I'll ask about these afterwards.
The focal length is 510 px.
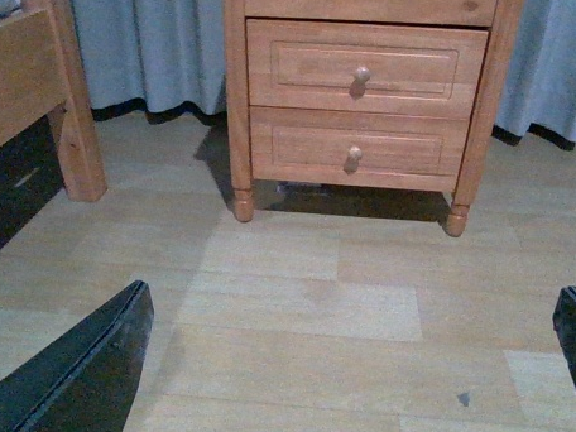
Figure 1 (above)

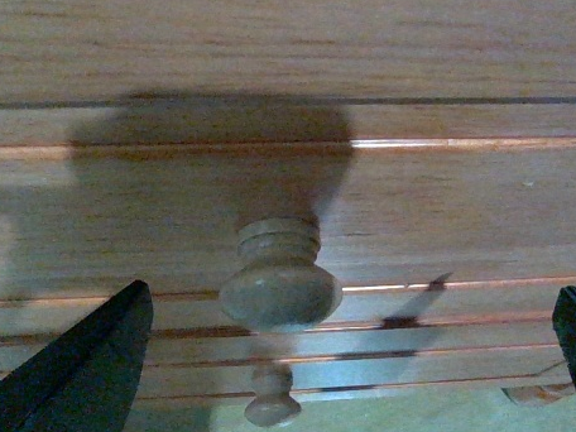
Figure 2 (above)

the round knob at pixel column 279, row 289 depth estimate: 9.0 cm
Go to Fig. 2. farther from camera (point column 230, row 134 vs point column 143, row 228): point column 143, row 228
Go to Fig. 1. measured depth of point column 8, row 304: 80.4 cm
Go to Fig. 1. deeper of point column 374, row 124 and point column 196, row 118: point column 196, row 118
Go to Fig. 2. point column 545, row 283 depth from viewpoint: 13.9 cm
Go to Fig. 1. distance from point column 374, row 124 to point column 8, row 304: 66.0 cm
